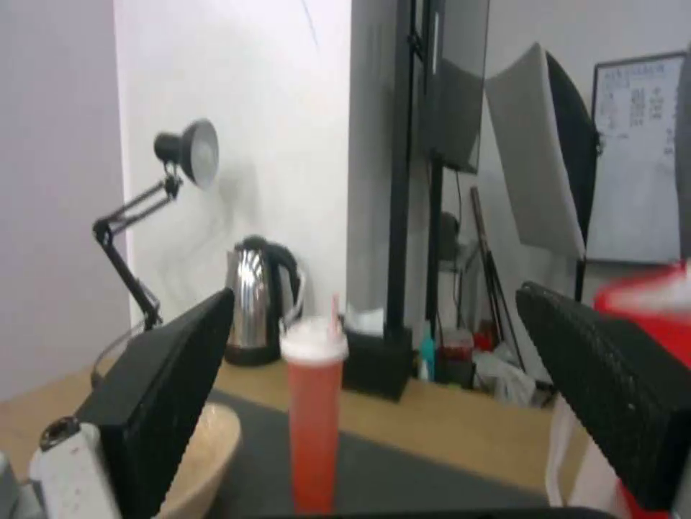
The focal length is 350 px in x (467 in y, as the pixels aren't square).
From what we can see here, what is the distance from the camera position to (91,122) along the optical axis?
44.03 inches

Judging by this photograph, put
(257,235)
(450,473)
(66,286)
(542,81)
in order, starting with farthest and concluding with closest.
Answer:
1. (542,81)
2. (66,286)
3. (257,235)
4. (450,473)

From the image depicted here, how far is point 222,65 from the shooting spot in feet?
3.226

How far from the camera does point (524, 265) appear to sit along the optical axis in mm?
2698

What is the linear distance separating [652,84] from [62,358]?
299.1cm

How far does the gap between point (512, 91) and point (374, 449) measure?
1.439m

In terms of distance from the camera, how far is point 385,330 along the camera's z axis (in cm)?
80.6

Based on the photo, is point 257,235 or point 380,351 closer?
point 380,351

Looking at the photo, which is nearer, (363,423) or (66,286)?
(363,423)

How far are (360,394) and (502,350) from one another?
184.5 cm

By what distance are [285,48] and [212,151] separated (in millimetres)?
273

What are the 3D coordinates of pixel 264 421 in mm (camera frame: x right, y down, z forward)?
(-155, 227, 660)

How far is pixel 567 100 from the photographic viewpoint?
1427 mm

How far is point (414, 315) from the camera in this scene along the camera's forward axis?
133.3 centimetres

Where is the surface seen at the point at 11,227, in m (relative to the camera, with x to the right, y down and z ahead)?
(-0.980, -0.076, 1.014)

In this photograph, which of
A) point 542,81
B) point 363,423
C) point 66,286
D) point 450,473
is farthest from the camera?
point 542,81

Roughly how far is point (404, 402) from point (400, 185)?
0.413 m

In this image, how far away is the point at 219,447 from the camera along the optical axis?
512 millimetres

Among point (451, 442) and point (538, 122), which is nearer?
point (451, 442)

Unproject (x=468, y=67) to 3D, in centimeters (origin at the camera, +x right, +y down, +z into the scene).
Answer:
(38.0, -45.2, 107.3)

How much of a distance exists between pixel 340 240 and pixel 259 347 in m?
0.283

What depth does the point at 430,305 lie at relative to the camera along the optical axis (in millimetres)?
1446

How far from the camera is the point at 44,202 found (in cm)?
105.6
